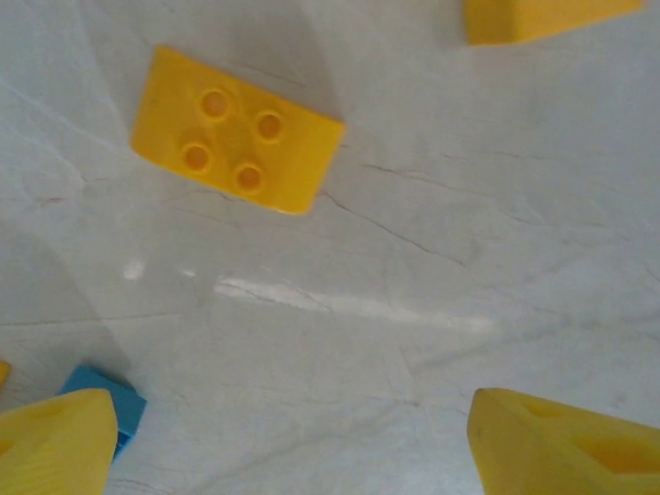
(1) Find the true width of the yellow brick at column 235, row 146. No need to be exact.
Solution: 3 cm.
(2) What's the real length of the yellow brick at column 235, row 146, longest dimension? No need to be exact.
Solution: 6 cm.
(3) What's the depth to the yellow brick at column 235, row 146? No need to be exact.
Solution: 13 cm.
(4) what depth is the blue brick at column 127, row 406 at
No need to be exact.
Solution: 17 cm.
